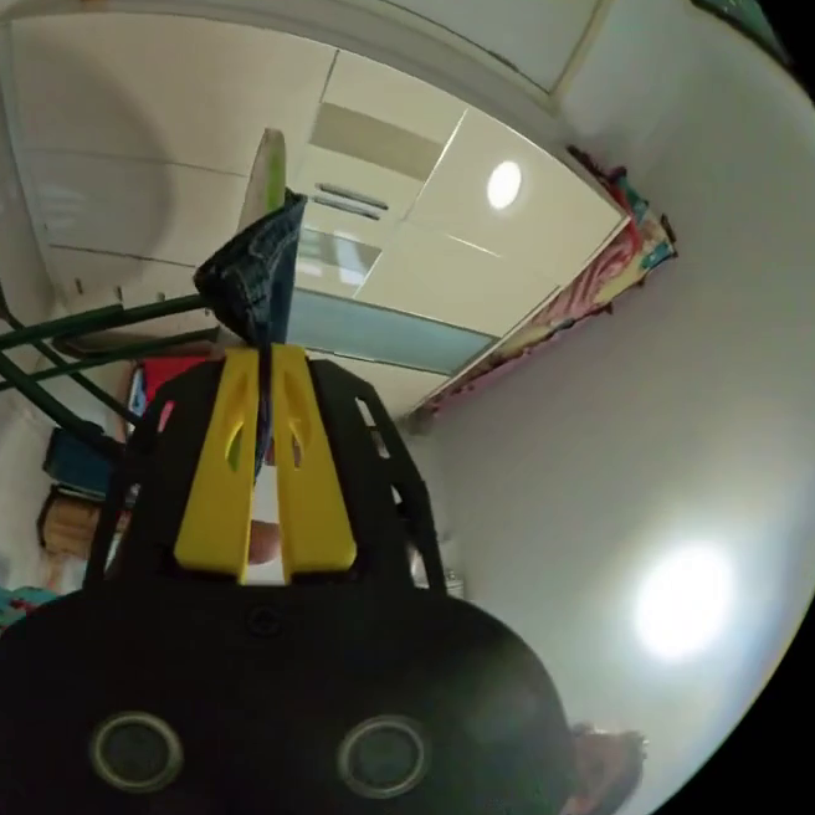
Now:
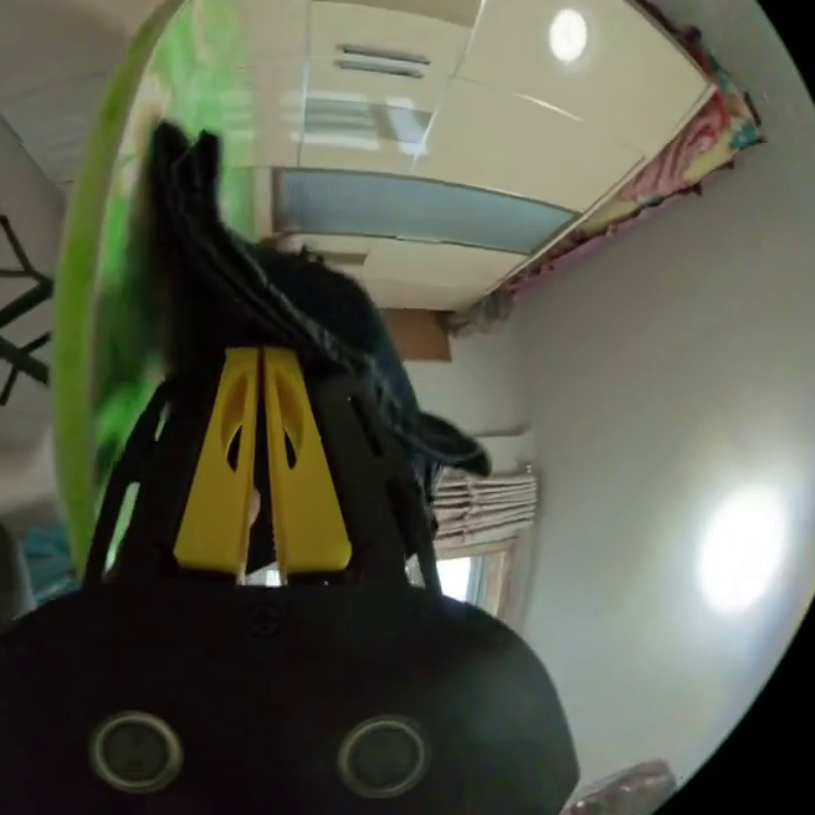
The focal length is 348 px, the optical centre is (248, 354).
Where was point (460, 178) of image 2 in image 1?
[396, 305]
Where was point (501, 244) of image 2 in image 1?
[426, 365]
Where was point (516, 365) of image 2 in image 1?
[435, 478]
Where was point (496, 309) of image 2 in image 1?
[418, 426]
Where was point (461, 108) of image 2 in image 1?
[405, 246]
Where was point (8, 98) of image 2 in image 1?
[28, 152]
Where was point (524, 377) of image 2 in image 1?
[443, 488]
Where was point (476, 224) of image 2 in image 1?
[405, 346]
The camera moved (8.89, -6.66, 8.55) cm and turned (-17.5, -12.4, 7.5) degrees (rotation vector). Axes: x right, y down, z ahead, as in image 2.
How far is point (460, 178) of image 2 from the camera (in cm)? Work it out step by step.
Same point in image 1: (396, 305)
Lens distortion: too large to triangulate
Depth by eye ≈ 107.8 cm
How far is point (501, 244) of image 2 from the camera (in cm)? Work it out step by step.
Same point in image 1: (426, 365)
Lens distortion: too large to triangulate
Depth by eye ≈ 148.0 cm
